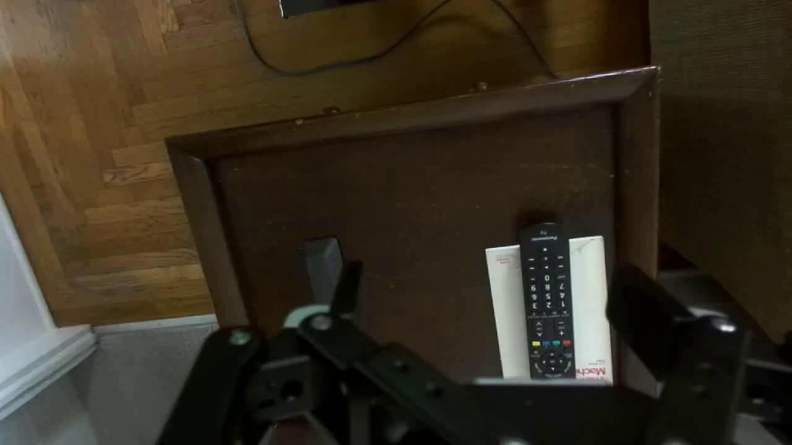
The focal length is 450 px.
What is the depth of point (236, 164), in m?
0.524
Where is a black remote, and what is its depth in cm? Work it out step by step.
Position in the image: (542, 238)
Edges: (525, 303), (571, 299)
Apparent size = √((571 − 525)² + (303 − 299)²) = 46 px
Physical size ≈ 4.8 cm
Depth = focal length × physical size / apparent size = 450 × 4.8 / 46 = 47.0 cm
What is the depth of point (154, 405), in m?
1.581
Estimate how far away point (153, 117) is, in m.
1.127
